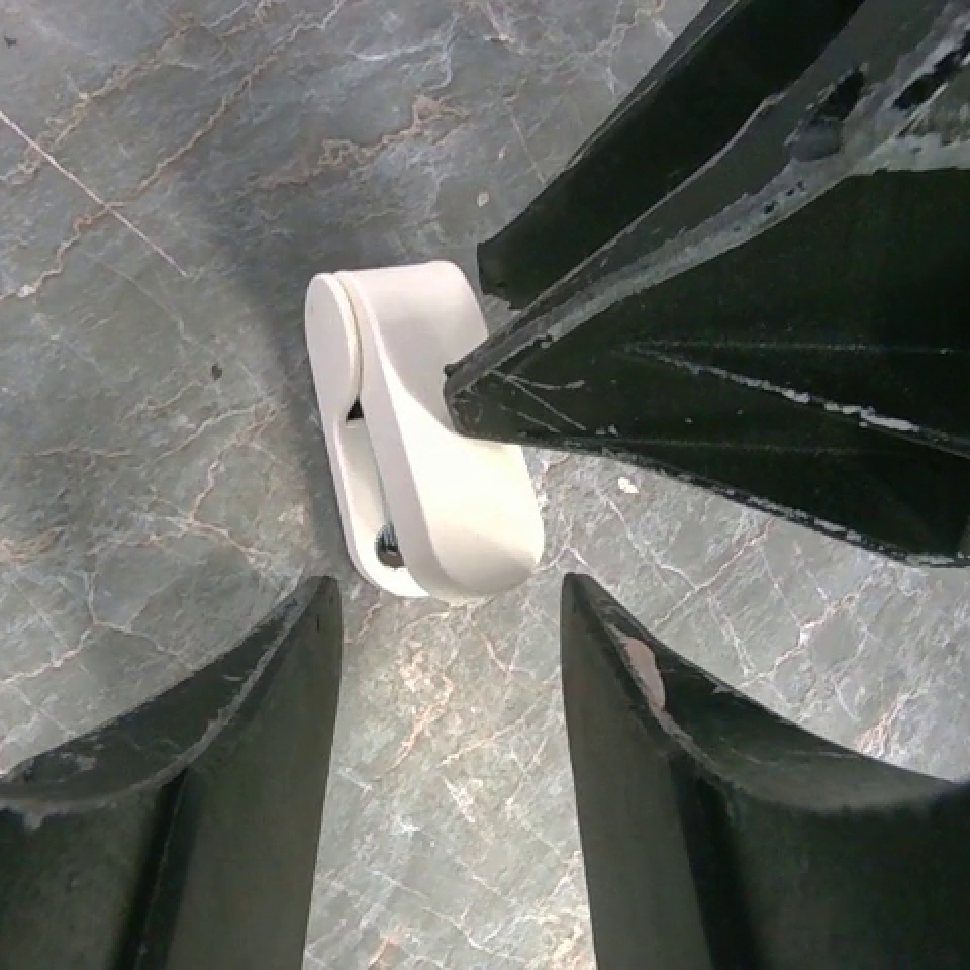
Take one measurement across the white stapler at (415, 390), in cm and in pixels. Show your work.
Physical span ≈ 6.1 cm
Endpoints: (391, 268), (457, 603)
Span in the image = sqrt((457 - 391)^2 + (603 - 268)^2) = 341 px
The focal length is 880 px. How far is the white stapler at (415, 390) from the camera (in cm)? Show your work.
Depth = focal length * physical span / span in the image = 880 * 6.1 / 341 = 15.7 cm
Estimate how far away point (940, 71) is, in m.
0.072
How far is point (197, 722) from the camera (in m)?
0.086
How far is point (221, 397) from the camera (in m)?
0.171
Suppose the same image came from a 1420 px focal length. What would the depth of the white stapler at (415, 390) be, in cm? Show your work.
Depth = focal length * physical span / span in the image = 1420 * 6.1 / 341 = 25.4 cm
